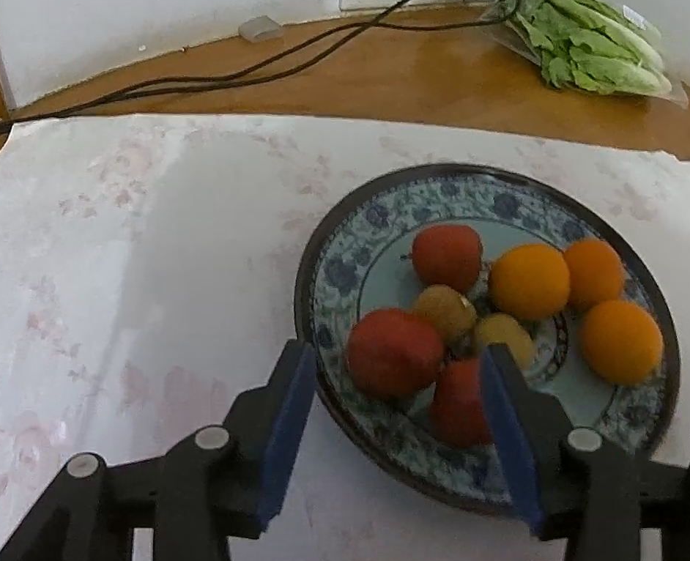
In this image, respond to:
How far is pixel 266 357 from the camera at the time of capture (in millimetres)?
174

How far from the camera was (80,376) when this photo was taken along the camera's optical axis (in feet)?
0.518

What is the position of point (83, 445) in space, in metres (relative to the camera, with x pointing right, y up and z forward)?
(-0.100, -0.064, 0.141)

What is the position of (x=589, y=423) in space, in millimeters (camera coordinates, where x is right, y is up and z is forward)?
(99, -62, 159)

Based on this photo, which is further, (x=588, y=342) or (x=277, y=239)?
(x=277, y=239)

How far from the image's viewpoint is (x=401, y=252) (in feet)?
0.676

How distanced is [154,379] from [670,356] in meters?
0.223

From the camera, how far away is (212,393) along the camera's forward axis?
16.3cm

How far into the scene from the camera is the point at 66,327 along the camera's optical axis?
17.0cm

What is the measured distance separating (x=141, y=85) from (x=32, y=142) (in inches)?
3.66

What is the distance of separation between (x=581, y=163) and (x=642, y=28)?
0.877 ft

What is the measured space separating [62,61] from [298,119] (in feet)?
0.707

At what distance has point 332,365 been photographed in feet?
0.531

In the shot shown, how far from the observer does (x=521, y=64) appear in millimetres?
380

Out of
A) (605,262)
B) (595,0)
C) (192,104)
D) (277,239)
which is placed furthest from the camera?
(595,0)

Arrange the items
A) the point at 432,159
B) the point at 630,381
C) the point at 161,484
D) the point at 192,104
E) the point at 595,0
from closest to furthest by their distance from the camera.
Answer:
the point at 161,484 → the point at 630,381 → the point at 432,159 → the point at 192,104 → the point at 595,0

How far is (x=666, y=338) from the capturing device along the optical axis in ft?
0.560

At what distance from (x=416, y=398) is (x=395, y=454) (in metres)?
0.028

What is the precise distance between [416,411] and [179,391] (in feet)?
0.295

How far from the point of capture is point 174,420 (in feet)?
0.505

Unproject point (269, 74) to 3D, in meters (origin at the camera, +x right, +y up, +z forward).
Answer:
(-0.062, 0.159, 0.322)

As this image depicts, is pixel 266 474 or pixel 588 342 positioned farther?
pixel 588 342

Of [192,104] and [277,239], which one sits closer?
[277,239]
